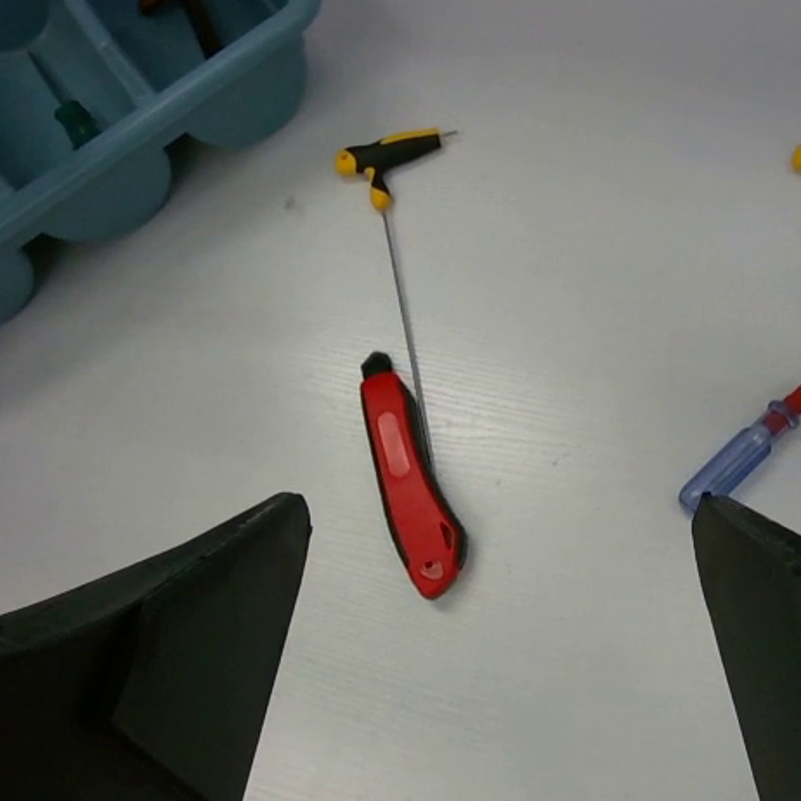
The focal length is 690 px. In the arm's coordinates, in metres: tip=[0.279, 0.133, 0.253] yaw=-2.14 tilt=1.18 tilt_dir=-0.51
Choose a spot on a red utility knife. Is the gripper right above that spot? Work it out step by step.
Red utility knife: at (411, 479)
Where the gripper would land: (570, 590)
Gap right in the picture ~ -0.088 m
Gap up in the picture ~ 0.062 m
Picture right, in the arm's axes = (cos(yaw), sin(yaw)) = (cos(-2.14), sin(-2.14)) = (-0.539, -0.842)
Picture up, in the arm's axes = (-sin(yaw), cos(yaw)) = (0.842, -0.539)
Move = gap right * picture right + gap up * picture up = -0.088 * (-0.539, -0.842) + 0.062 * (0.842, -0.539) = (0.100, 0.041) m
Goal = tip + move = (0.279, 0.133) + (0.100, 0.041) = (0.379, 0.174) m
Length of the move = sqrt(0.100**2 + 0.041**2) = 0.108 m
Lined up (within 0.02 m)? 0.108 >= 0.02, so no
